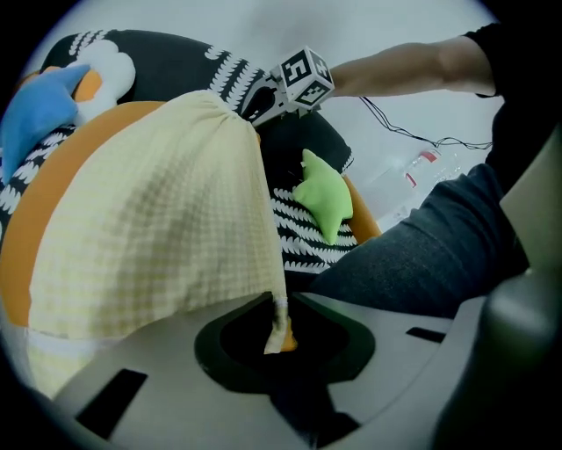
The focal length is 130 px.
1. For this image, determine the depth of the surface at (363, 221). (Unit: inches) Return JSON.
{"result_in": 22.2}
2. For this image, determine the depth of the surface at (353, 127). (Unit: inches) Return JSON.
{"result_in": 20.9}
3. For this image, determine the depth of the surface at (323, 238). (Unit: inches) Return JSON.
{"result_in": 17.8}
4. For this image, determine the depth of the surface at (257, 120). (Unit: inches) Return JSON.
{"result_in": 9.5}
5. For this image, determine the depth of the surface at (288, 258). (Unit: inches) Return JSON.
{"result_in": 12.5}
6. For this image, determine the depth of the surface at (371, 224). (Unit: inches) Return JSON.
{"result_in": 21.6}
